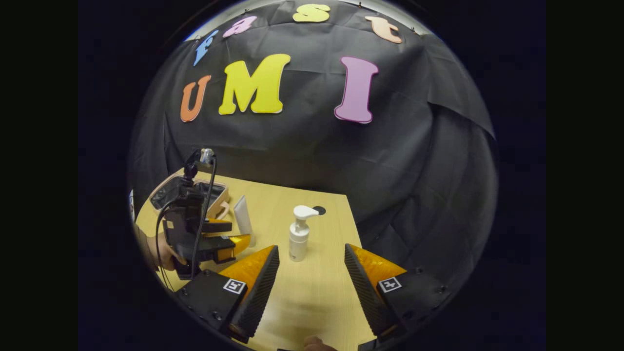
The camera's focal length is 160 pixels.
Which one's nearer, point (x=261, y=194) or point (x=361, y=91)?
Point (x=361, y=91) is closest.

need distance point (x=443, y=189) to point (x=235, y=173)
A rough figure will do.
My estimate is 108 centimeters.

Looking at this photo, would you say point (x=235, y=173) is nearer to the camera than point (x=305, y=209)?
No

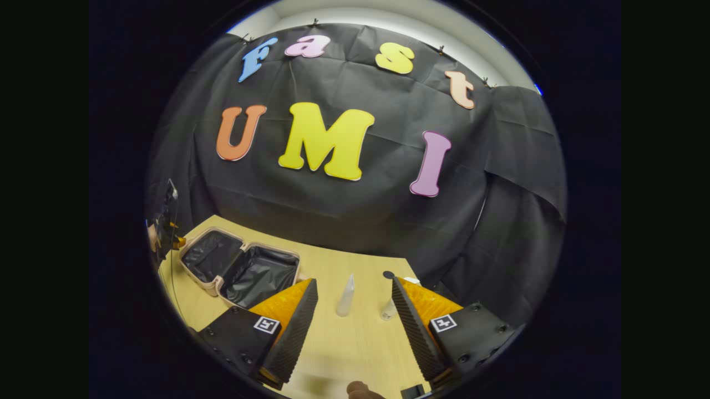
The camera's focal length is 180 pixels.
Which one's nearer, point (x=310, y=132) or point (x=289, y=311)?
Point (x=289, y=311) is closest.

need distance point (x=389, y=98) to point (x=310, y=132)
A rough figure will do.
My estimate is 38 centimeters.

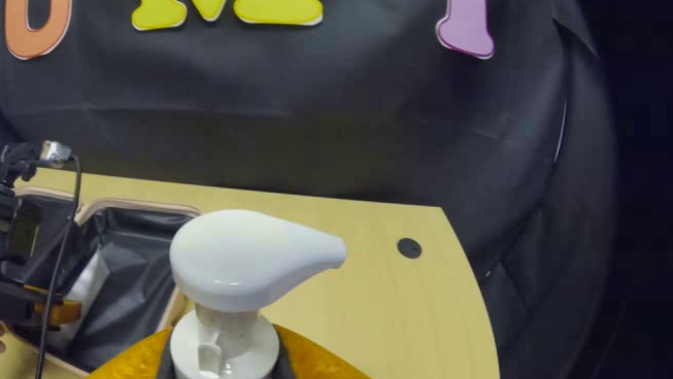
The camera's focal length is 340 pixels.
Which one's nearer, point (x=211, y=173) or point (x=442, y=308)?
Point (x=442, y=308) is closest.

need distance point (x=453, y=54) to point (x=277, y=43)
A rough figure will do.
My estimate is 35 centimeters.

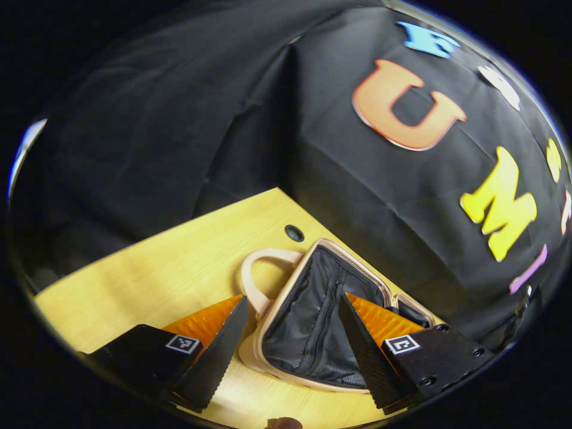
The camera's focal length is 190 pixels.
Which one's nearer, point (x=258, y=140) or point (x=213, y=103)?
Point (x=213, y=103) is closest.

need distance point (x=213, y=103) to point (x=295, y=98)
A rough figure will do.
My estimate is 23 centimeters.

